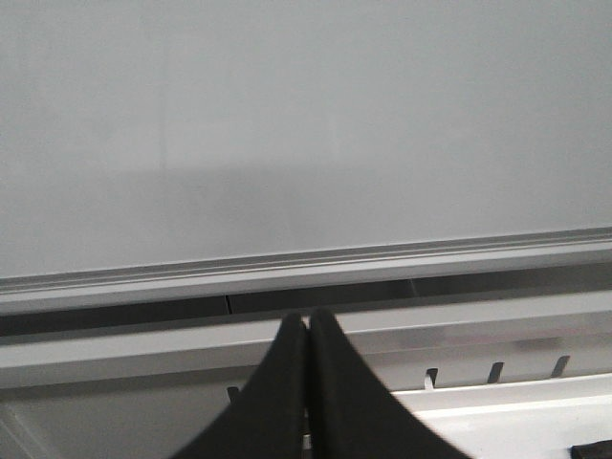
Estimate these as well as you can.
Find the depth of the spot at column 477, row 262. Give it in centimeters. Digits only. 22.4
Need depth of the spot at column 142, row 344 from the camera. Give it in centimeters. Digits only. 26.0
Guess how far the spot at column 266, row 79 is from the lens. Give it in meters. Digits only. 0.187
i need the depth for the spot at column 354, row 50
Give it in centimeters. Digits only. 18.4
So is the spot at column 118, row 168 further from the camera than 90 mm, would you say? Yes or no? Yes.
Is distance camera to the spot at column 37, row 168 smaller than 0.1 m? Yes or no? No.
